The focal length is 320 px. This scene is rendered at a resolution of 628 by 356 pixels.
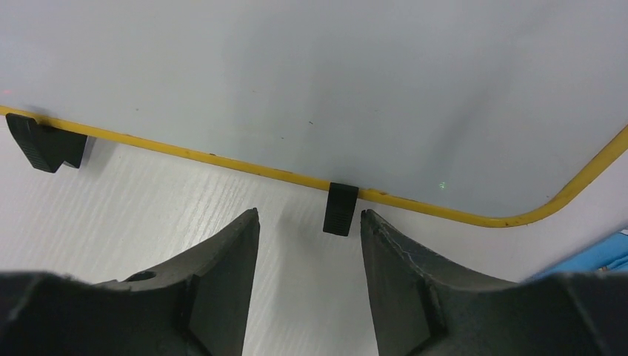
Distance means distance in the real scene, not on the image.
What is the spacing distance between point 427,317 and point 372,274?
0.064 meters

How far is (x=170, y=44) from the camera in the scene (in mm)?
123

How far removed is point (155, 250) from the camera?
0.586 feet

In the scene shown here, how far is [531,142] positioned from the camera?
0.364 ft

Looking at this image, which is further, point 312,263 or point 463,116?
point 312,263

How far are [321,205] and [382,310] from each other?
0.081m

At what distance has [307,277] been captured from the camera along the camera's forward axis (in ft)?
0.566

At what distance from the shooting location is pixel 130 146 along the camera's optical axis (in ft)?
0.617

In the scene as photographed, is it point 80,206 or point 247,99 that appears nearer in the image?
point 247,99

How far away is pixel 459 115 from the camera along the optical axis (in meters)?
0.110

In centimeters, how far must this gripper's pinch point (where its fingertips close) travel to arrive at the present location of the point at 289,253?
3.6

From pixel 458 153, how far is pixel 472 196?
23mm

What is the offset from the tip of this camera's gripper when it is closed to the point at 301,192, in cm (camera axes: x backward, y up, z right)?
(-3.0, 0.9, -0.5)

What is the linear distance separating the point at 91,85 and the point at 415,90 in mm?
146

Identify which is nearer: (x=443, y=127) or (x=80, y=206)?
(x=443, y=127)

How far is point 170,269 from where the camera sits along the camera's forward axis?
0.258 feet

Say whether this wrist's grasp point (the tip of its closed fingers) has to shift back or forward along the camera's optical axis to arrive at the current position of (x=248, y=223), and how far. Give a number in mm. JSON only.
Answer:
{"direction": "back", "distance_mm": 28}

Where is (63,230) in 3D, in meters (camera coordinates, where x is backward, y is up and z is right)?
(-0.183, -0.029, -0.143)

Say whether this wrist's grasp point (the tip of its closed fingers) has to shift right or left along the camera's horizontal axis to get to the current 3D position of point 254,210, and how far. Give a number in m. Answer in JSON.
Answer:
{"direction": "left", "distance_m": 0.024}

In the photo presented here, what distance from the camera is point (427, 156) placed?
0.123m

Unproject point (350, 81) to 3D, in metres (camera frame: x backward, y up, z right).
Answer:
(-0.111, 0.034, 0.013)

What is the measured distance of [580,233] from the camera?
16.9 centimetres

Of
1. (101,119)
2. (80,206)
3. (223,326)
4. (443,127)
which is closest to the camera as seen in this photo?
(223,326)

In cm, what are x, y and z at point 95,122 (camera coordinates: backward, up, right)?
(-16.1, 2.9, -11.0)

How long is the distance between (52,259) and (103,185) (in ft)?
0.164

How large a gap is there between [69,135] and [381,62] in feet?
0.557

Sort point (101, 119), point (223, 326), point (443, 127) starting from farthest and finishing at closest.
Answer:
point (101, 119)
point (443, 127)
point (223, 326)
